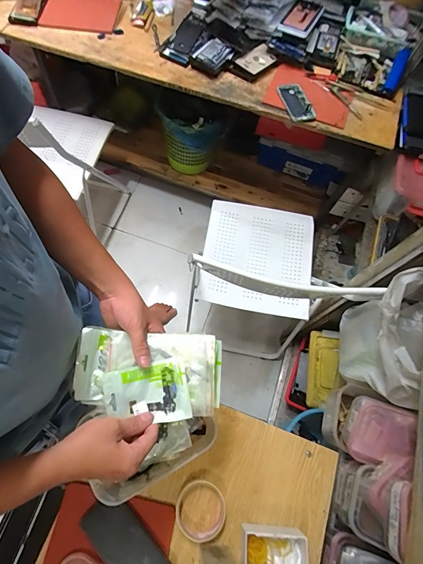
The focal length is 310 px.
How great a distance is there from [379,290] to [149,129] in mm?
1359

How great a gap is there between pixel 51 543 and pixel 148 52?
125.3 centimetres

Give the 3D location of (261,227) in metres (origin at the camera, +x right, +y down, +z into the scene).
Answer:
(0.172, -0.194, 1.137)

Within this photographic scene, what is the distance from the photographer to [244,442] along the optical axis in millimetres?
607

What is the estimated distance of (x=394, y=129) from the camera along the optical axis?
95.4cm

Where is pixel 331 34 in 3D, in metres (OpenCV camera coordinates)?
(0.383, -0.799, 1.053)

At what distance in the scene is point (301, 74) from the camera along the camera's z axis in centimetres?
100.7

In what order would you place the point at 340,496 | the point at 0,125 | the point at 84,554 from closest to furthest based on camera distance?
the point at 0,125 → the point at 84,554 → the point at 340,496

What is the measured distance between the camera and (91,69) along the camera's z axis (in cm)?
147.8

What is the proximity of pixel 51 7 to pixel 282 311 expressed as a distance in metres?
1.231

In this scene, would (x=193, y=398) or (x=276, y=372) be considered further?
(x=276, y=372)

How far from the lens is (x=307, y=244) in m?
1.143

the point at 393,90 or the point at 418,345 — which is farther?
the point at 393,90

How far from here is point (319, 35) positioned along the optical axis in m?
1.058

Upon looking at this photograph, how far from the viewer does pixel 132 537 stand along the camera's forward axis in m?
0.519

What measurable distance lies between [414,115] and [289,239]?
19.31 inches

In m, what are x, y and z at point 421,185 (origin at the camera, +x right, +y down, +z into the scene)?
(0.577, -0.266, 0.921)

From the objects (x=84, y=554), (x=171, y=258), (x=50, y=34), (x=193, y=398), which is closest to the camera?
(x=193, y=398)

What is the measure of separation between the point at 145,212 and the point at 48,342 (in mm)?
1326

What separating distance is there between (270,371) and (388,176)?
0.818 metres

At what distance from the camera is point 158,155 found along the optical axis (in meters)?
1.512

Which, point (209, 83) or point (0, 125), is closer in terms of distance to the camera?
point (0, 125)

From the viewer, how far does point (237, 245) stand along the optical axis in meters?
1.109
